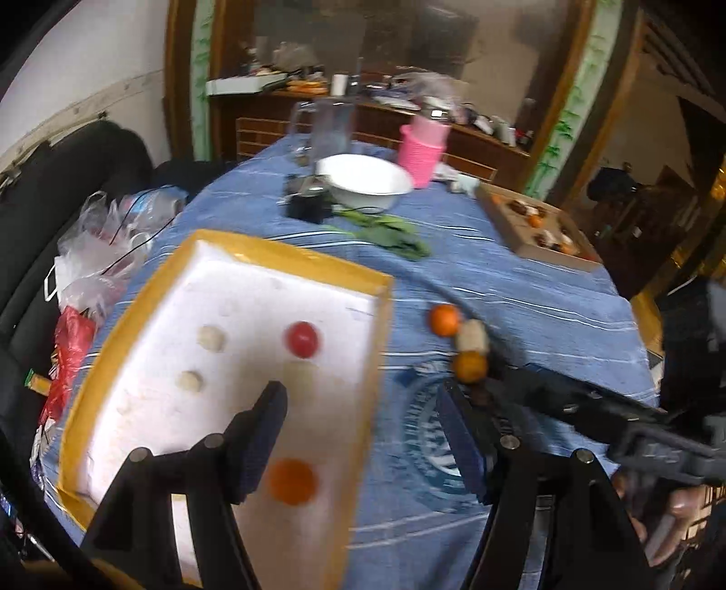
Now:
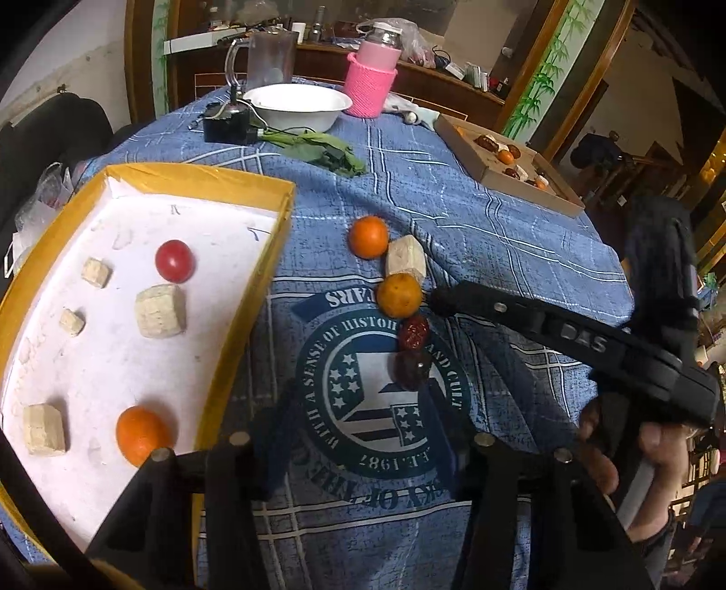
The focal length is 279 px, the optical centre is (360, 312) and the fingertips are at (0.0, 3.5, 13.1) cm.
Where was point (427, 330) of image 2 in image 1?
[489, 391]
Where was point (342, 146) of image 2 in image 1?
[411, 230]
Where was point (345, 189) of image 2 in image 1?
[419, 275]
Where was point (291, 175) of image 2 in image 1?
[382, 265]
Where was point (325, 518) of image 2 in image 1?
[425, 525]
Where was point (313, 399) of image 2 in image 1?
[413, 443]
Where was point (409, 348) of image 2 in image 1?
[477, 405]
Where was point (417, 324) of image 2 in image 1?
[483, 387]
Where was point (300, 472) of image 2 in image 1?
[408, 494]
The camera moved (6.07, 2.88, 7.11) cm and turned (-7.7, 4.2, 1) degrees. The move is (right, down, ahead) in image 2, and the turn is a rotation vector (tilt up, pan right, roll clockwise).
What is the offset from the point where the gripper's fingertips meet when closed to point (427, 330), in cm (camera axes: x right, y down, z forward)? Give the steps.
Same point in image 1: (489, 391)
Lens distortion: too large to triangulate
Estimated depth ≈ 19.3 cm
Right of the camera = (x − centre x) × depth / focal length = (427 − 360) × 19.3 / 279 = 4.6 cm
Down from the camera = (y − centre y) × depth / focal length = (330 − 312) × 19.3 / 279 = 1.2 cm
From the fingertips = (right, down, depth) − fingertips = (4.6, 1.2, 19.3) − (0.0, 3.5, 13.1) = (4.6, -2.3, 6.2) cm
Between the fingers? no
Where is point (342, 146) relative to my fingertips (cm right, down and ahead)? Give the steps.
Same point in image 1: (411, 230)
Lens distortion: too large to triangulate
Estimated depth ≈ 26.8 cm
Right of the camera ≈ -2.0 cm
Down from the camera ≈ -18.3 cm
From the fingertips = (right, down, depth) − fingertips = (-2.0, -18.3, 26.8) − (0.0, 3.5, 13.1) = (-2.0, -21.8, 13.7) cm
Between the fingers? no
